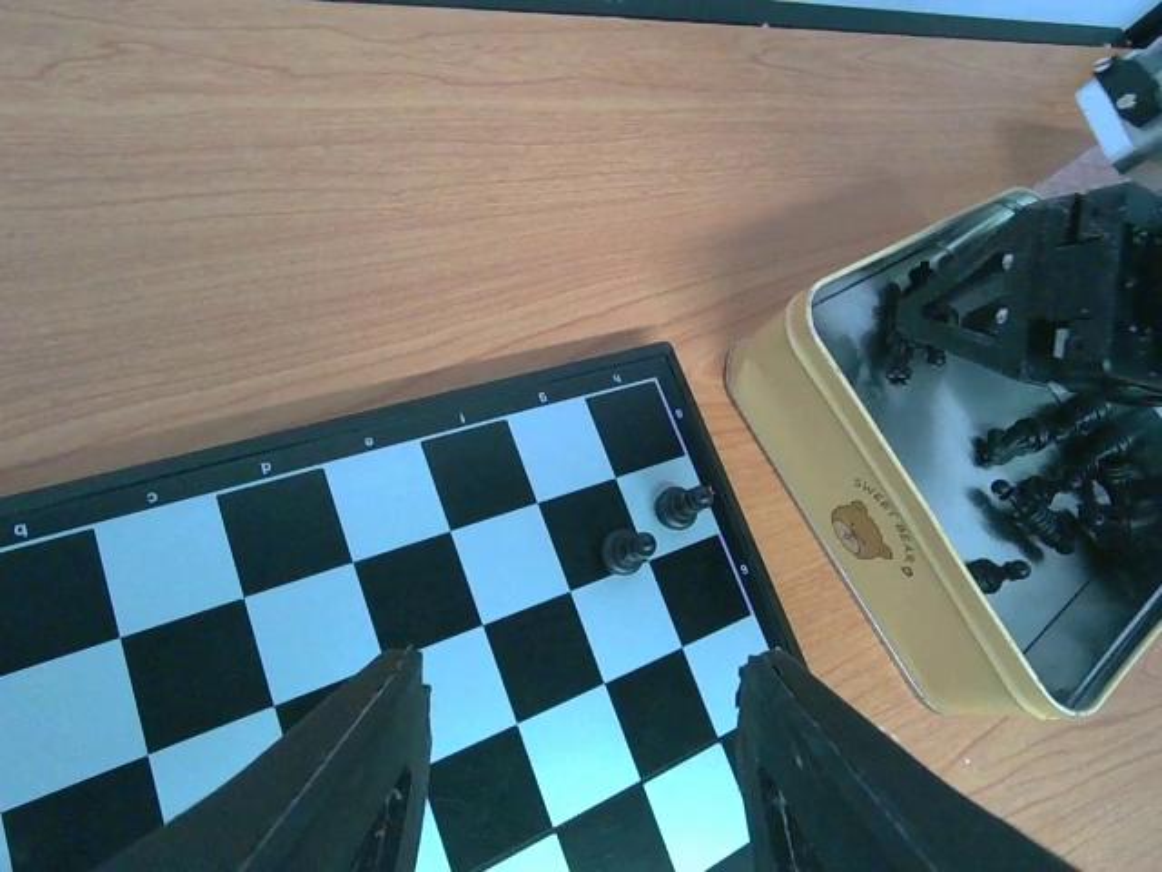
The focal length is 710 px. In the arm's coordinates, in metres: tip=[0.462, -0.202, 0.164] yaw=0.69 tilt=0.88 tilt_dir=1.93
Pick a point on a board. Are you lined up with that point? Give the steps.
Board: pixel (191, 598)
Where the gripper would land if lowered vertically: (425, 713)
Gap right in the picture ≈ -0.067 m
Gap up in the picture ≈ 0.030 m
Picture right, in the arm's axes = (cos(yaw), sin(yaw)) = (cos(0.69), sin(0.69)) = (0.771, 0.637)
Picture up, in the arm's axes = (-sin(yaw), cos(yaw)) = (-0.637, 0.771)
Move = gap right · picture right + gap up · picture up = -0.067 · (0.771, 0.637) + 0.030 · (-0.637, 0.771) = (-0.071, -0.020) m
Target = tip + move = (0.462, -0.202) + (-0.071, -0.020) = (0.391, -0.222) m
Length of the move = √((-0.071)² + (-0.020)²) = 0.074 m
Lined up (within 0.02 m)? 0.074 ≥ 0.02, so no
